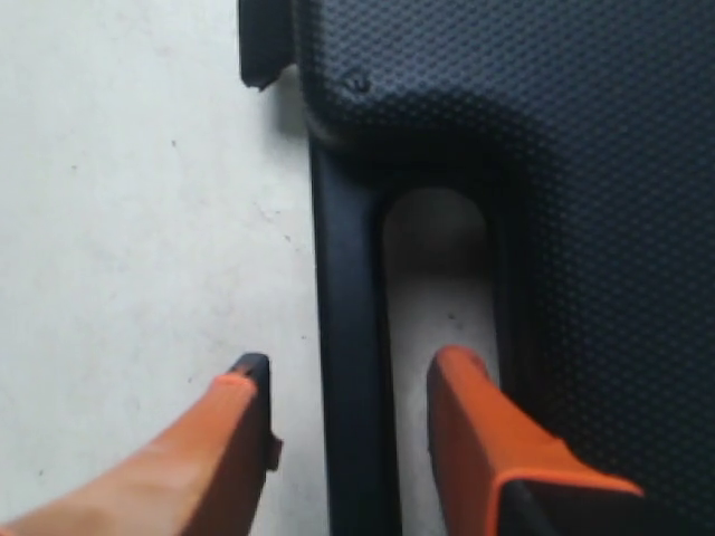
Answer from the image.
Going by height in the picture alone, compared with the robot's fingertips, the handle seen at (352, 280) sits higher.
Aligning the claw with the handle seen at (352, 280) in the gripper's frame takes 0.0 cm to the left and 2.9 cm up.
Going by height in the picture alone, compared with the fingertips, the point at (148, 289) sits higher.
